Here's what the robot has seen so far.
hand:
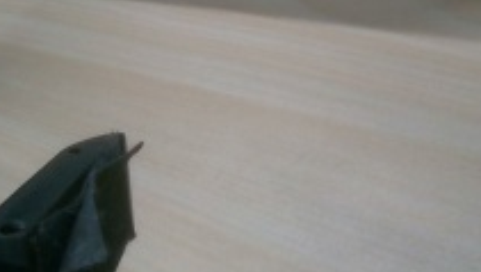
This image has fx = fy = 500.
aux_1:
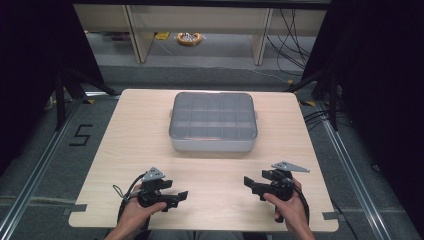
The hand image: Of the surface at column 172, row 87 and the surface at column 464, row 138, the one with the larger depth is the surface at column 172, row 87.
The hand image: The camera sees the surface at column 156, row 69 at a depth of 24.6 centimeters.
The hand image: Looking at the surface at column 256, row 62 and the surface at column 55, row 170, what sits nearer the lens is the surface at column 55, row 170.
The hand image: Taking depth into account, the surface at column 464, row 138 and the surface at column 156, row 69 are 14.6 centimeters apart.
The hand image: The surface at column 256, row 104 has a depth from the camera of 21.0 centimeters.
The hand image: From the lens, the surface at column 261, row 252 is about 17.3 centimeters away.
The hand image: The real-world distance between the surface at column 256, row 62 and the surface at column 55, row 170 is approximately 15.1 centimeters.
